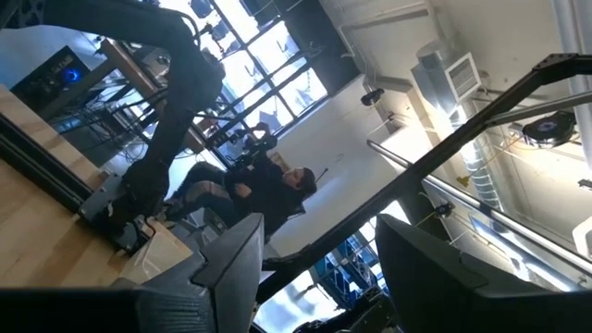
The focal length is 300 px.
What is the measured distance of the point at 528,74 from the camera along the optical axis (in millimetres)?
729

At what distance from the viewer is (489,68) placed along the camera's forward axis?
277.8 centimetres

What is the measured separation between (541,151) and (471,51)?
1.152 meters

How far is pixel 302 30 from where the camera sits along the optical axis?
4664 mm

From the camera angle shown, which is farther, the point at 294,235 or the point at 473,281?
the point at 294,235

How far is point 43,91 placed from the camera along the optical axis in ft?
6.521

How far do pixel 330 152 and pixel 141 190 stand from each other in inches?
179.75

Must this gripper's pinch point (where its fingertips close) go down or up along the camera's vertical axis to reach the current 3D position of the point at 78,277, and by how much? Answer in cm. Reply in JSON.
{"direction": "down", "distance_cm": 15.6}

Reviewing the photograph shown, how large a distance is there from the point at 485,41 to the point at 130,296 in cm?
327.7

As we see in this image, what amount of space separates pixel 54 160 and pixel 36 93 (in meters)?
1.942

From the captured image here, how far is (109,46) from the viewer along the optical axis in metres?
1.587

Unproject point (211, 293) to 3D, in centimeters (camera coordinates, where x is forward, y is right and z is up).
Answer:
(5.6, -1.6, -2.3)

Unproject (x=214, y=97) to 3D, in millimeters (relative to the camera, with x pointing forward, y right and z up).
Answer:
(480, -134, 115)

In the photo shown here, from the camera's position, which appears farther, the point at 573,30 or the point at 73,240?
the point at 573,30

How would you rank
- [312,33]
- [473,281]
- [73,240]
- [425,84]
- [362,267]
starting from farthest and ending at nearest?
[362,267]
[312,33]
[425,84]
[73,240]
[473,281]

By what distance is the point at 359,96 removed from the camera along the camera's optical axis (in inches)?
199.84

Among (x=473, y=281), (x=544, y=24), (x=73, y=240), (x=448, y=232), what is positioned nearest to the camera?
(x=473, y=281)

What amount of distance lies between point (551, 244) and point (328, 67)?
145.06 inches

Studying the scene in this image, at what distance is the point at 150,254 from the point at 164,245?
0.118 ft

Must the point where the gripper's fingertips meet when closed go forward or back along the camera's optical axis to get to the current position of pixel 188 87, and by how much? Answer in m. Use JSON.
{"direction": "forward", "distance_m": 0.340}

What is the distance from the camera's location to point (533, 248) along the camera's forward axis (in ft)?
11.014

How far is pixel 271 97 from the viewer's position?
15.477 ft

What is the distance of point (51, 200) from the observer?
0.540 meters

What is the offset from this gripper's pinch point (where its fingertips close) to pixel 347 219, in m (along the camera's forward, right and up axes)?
(0.626, 0.111, -0.104)

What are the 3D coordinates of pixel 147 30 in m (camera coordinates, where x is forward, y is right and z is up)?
(0.366, -0.185, 0.171)

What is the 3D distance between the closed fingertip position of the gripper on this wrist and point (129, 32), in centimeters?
37.2

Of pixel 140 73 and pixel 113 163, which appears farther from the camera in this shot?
pixel 113 163
